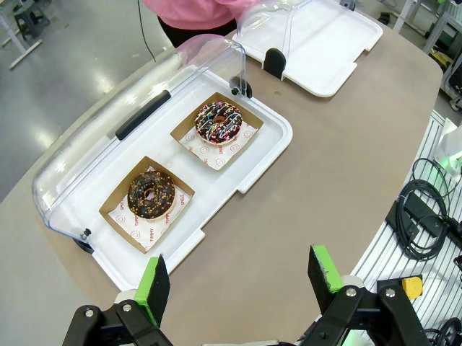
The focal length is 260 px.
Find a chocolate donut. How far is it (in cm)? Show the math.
Location: (156, 183)
Endpoints: (151, 171), (151, 218)
Size in pixels = 218 − 171 = 47 px
Real size ≈ 8.7 cm
Depth = focal length × real size ÷ size in pixels = 260 × 8.7 ÷ 47 = 48.1 cm
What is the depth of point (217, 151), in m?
0.511
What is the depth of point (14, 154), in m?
1.518
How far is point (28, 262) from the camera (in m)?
1.146
